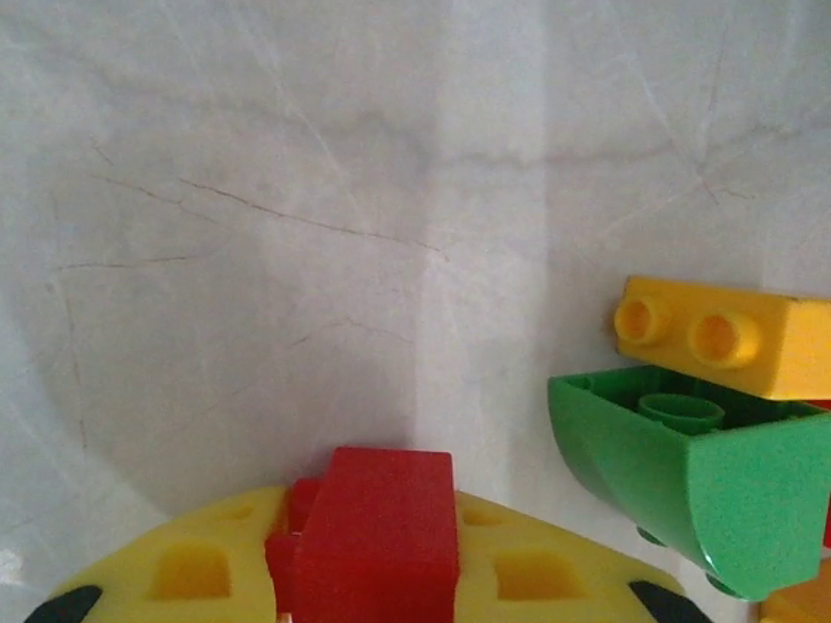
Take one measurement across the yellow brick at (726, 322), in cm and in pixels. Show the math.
True span: about 1.5 cm
Edges: (719, 383), (731, 288)
Apparent span = sqrt((731 - 719)^2 + (383 - 288)^2) = 96 px
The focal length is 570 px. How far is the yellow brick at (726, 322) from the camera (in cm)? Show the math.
Distance = focal length * true span / apparent span = 570 * 1.5 / 96 = 8.9 cm
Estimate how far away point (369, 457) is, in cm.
9.1
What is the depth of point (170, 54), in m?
0.079
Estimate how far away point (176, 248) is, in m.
0.083
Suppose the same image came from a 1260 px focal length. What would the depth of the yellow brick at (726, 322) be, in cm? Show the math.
Distance = focal length * true span / apparent span = 1260 * 1.5 / 96 = 19.7 cm
